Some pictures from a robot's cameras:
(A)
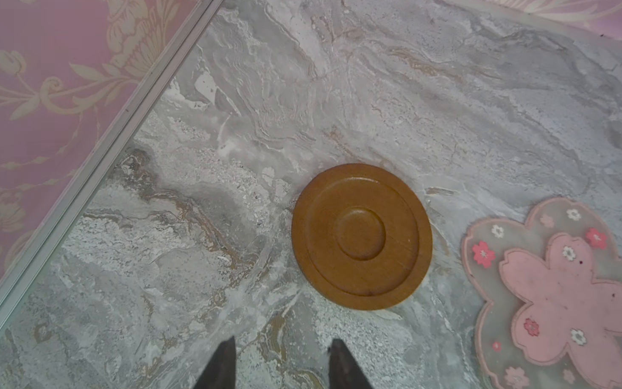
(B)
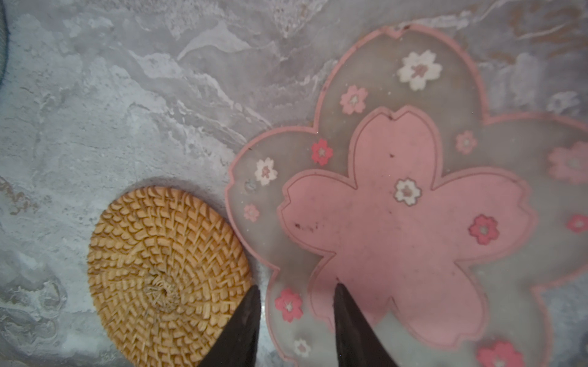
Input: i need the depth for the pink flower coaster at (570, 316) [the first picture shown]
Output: roughly 23.3 centimetres
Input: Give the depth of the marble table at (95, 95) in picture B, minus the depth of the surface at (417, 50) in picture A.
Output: -18.9 centimetres
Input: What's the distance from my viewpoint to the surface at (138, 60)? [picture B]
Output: roughly 10.8 centimetres
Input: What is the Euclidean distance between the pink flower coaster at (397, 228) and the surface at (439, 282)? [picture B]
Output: roughly 2.7 centimetres
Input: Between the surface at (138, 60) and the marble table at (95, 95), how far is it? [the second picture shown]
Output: roughly 3.5 centimetres
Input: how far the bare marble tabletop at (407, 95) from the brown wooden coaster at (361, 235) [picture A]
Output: roughly 14.0 centimetres
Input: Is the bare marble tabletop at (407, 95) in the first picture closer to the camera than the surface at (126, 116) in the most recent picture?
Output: no
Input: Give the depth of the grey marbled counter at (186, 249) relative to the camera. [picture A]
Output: roughly 22.6 centimetres
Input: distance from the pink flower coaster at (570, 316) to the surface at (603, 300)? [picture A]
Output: roughly 2.9 centimetres
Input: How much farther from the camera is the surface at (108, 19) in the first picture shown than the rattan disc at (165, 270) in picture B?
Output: 14.7 centimetres
